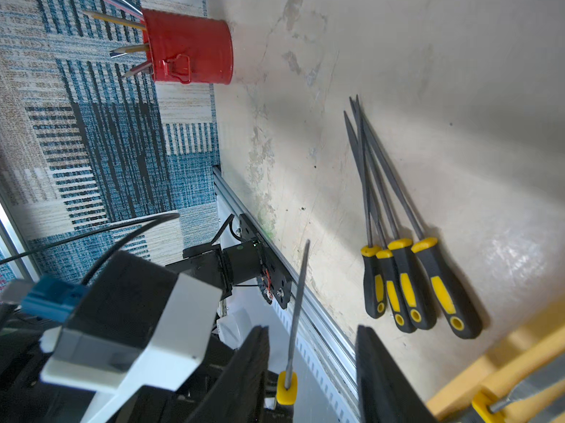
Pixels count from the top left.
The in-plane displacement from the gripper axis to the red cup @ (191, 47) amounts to 7.3 inches left and 4.8 inches up.
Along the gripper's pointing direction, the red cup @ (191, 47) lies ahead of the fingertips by 14.2 inches.
